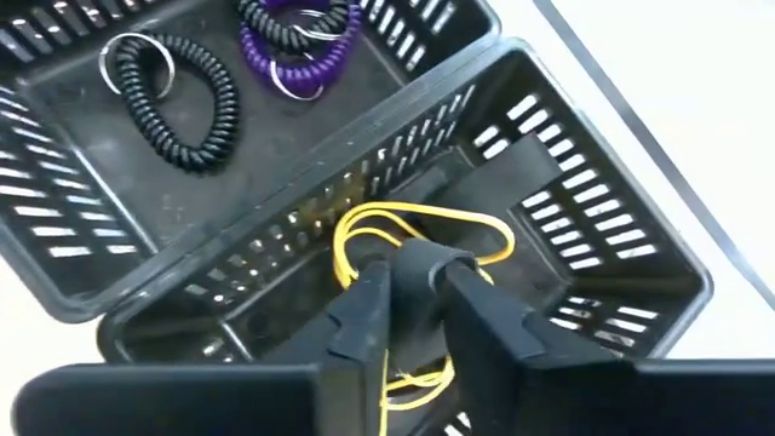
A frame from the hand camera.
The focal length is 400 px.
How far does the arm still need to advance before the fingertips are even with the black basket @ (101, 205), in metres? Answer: 0.037 m
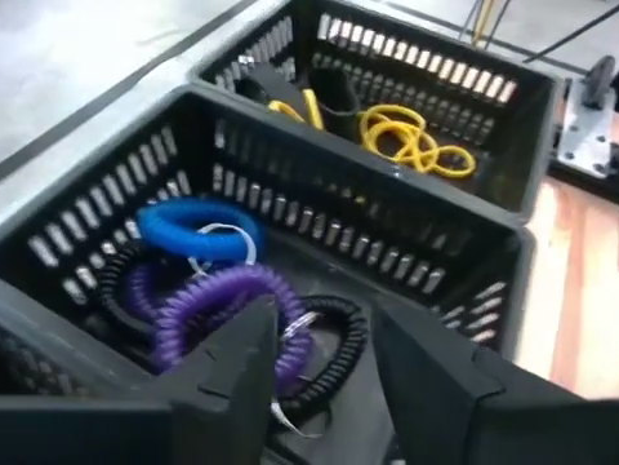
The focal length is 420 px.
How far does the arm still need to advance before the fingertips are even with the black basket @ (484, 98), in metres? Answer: 0.160 m
